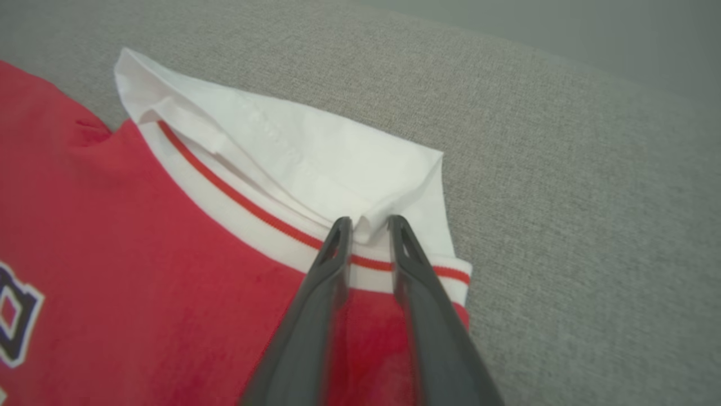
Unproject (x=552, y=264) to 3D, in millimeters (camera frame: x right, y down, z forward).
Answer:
(74, 24, 105)

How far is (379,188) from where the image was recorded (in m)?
0.113

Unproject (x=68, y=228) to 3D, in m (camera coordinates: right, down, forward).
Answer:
(-0.112, 0.010, 0.103)

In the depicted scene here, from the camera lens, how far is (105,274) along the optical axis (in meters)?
0.095

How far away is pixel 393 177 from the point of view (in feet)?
0.378

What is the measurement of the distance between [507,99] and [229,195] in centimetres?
14.9

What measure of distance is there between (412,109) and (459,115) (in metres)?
0.025

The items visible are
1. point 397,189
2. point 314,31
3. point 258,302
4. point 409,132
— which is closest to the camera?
point 258,302

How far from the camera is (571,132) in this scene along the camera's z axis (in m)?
0.140

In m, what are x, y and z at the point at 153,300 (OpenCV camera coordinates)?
(-0.068, 0.033, 0.090)

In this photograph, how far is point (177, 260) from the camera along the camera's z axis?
97mm

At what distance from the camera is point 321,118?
127 mm

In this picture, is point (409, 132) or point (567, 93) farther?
point (567, 93)

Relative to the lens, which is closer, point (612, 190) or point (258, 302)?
point (258, 302)

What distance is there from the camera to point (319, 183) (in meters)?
0.113

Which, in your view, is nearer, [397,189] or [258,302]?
[258,302]

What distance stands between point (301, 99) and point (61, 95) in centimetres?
13.3

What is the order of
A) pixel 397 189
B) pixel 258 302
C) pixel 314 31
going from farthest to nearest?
pixel 314 31 → pixel 397 189 → pixel 258 302

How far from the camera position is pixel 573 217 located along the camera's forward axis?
116 mm

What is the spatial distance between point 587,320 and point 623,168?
0.082m

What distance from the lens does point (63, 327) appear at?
88 millimetres

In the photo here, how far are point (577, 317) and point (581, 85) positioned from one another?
5.51 inches

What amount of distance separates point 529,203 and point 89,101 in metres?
0.229
